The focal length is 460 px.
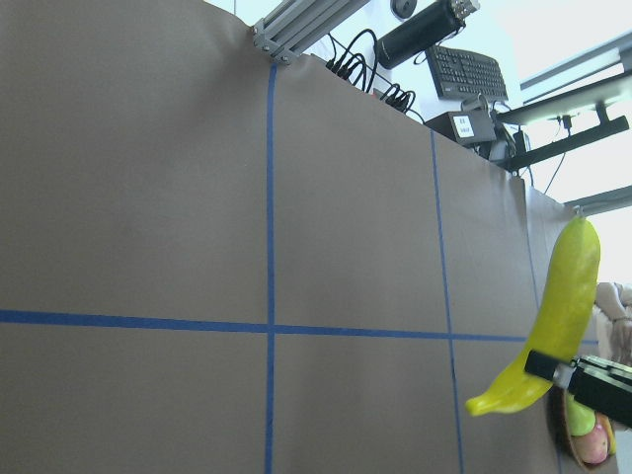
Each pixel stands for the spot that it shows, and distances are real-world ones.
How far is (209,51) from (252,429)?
1.463 ft

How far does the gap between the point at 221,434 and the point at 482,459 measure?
1.746ft

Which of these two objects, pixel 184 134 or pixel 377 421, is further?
pixel 377 421

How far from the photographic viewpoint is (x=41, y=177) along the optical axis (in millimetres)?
405

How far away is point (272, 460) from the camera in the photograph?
504 mm

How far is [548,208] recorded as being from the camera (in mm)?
1272

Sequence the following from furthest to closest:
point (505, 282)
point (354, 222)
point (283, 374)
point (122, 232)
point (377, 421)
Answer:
point (505, 282) > point (354, 222) > point (377, 421) > point (283, 374) > point (122, 232)

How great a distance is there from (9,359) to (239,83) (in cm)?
39.9

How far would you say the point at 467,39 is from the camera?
1.421 m

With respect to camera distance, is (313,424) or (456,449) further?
(456,449)

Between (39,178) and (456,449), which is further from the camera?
(456,449)

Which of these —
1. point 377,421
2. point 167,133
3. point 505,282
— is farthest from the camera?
point 505,282

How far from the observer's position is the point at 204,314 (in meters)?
0.485

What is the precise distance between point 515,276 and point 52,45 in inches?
37.87

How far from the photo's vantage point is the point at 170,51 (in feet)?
1.723

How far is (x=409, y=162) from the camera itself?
2.711ft

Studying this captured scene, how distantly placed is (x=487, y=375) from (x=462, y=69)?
2.794 feet

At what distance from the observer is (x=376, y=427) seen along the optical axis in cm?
62.7

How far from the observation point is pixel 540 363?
0.434 metres

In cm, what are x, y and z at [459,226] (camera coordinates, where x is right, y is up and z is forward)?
(28.4, 2.4, 90.6)

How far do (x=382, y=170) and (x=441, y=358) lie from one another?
33.1 centimetres

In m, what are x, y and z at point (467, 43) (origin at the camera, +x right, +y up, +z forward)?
(0.467, 0.601, 1.410)

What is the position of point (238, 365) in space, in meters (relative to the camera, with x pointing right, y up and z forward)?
(-0.085, -0.139, 0.500)
